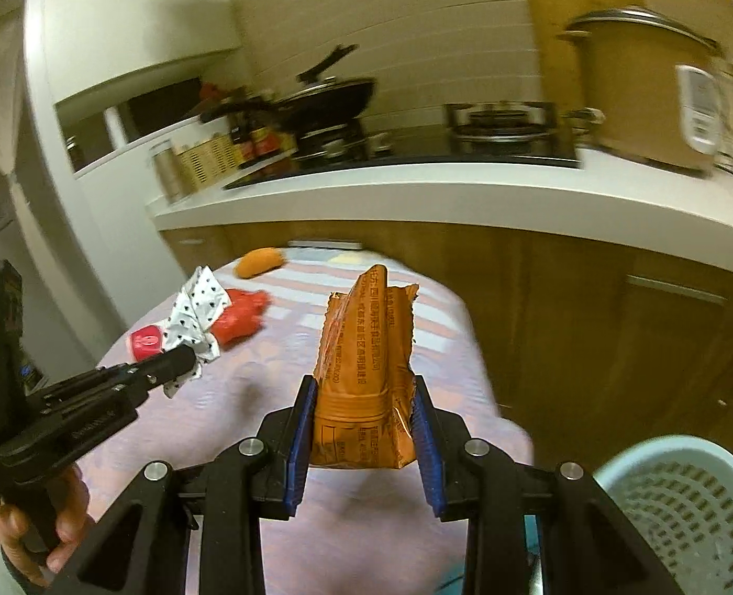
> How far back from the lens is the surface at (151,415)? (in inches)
11.8 in.
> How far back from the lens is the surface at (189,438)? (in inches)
10.4 in.
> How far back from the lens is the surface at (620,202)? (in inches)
9.0 in.
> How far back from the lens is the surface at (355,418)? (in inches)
4.0 in.
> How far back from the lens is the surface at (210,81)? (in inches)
42.4 in.
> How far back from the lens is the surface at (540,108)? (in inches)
18.1 in.
